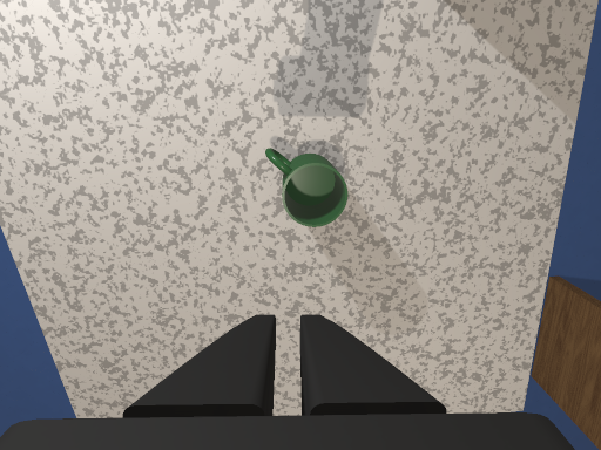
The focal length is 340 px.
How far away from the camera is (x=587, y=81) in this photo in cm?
125.9

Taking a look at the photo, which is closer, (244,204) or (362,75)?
(362,75)

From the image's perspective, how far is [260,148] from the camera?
455mm

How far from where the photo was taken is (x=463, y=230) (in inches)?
20.00

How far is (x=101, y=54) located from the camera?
0.410 meters

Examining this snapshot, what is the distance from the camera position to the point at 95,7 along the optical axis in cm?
39.4

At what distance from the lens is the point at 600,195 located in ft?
4.629

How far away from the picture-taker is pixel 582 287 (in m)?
1.557

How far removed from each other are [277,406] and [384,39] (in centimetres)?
60.7

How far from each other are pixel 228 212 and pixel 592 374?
65.21 inches

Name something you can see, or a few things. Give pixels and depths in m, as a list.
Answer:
- mug (310, 188): 0.472 m

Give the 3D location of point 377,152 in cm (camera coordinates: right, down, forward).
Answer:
(10.7, -10.0, 46.4)

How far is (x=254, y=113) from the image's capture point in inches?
17.32

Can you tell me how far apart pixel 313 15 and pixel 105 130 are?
0.304 metres

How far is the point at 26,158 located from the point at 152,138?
17.0 centimetres

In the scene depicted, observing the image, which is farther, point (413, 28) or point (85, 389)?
point (85, 389)

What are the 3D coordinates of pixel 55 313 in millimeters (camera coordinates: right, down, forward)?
(-382, 138, 523)
